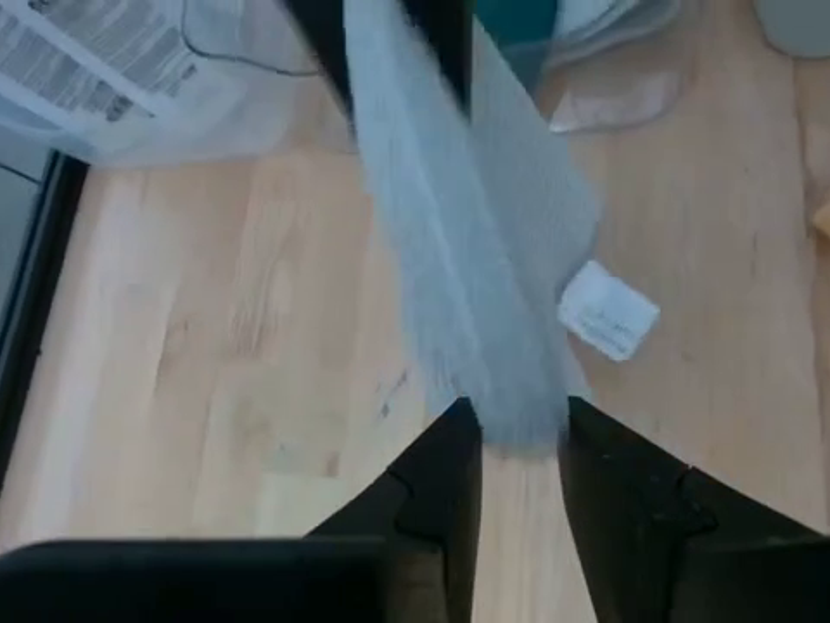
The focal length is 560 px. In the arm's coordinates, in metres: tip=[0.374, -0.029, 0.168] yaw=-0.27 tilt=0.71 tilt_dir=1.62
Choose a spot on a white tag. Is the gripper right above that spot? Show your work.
White tag: at (604, 329)
Going straight down, the gripper lands at: (513, 414)
Offset right in the picture ≈ 0.017 m
Offset up in the picture ≈ 0.065 m
Picture right, in the arm's axes = (cos(yaw), sin(yaw)) = (cos(-0.27), sin(-0.27)) = (0.964, -0.267)
Picture up, in the arm's axes = (-sin(yaw), cos(yaw)) = (0.267, 0.964)
Move = offset right × picture right + offset up × picture up = 0.017 × (0.964, -0.267) + 0.065 × (0.267, 0.964) = (0.034, 0.058) m
New position = tip + move = (0.374, -0.029) + (0.034, 0.058) = (0.408, 0.029) m
Distance to move = √(0.034² + 0.058²) = 0.067 m
Lined up (within 0.02 m)? 0.067 ≥ 0.02, so no
